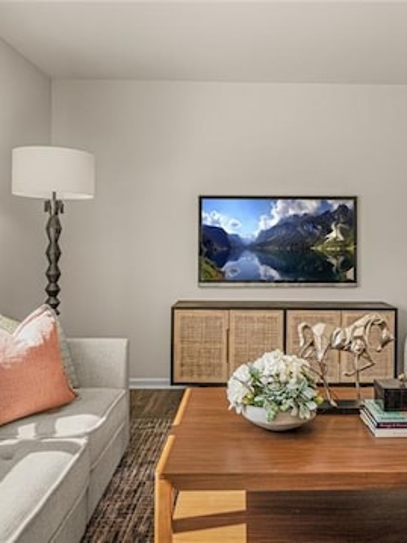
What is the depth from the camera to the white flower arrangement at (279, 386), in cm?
203.9
